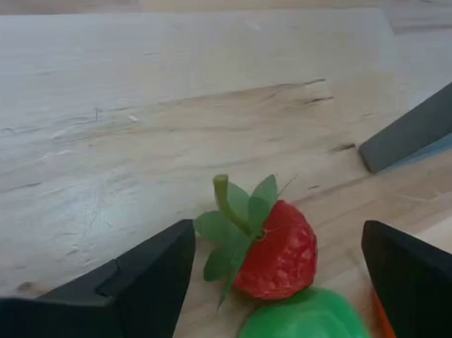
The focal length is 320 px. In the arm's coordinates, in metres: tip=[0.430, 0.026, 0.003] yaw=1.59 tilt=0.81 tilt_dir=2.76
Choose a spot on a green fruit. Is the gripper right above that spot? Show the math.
Green fruit: pixel (304, 323)
Where the gripper would land: (284, 234)
Error right in the image ≈ 0.003 m
Error up in the image ≈ -0.028 m
Image right, in the arm's axes = (cos(yaw), sin(yaw)) = (cos(1.59), sin(1.59)) = (-0.019, 1.000)
Image up, in the arm's axes = (-sin(yaw), cos(yaw)) = (-1.000, -0.019)
Move = error right × image right + error up × image up = 0.003 × (-0.019, 1.000) + (-0.028) × (-1.000, -0.019) = (0.028, 0.004) m
Target = tip + move = (0.430, 0.026) + (0.028, 0.004) = (0.458, 0.030) m
Length of the move = √(0.028² + 0.004²) = 0.028 m
Lined up (within 0.02 m)? 0.028 ≥ 0.02, so no
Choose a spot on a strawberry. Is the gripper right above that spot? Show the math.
Strawberry: pixel (275, 251)
Where the gripper would land: (284, 234)
Error right in the image ≈ -0.010 m
Error up in the image ≈ -0.008 m
Image right, in the arm's axes = (cos(yaw), sin(yaw)) = (cos(1.59), sin(1.59)) = (-0.019, 1.000)
Image up, in the arm's axes = (-sin(yaw), cos(yaw)) = (-1.000, -0.019)
Move = error right × image right + error up × image up = -0.010 × (-0.019, 1.000) + (-0.008) × (-1.000, -0.019) = (0.008, -0.010) m
Target = tip + move = (0.430, 0.026) + (0.008, -0.010) = (0.438, 0.016) m
Length of the move = √(0.008² + (-0.010)²) = 0.013 m
Lined up (within 0.02 m)? 0.013 < 0.02, so yes
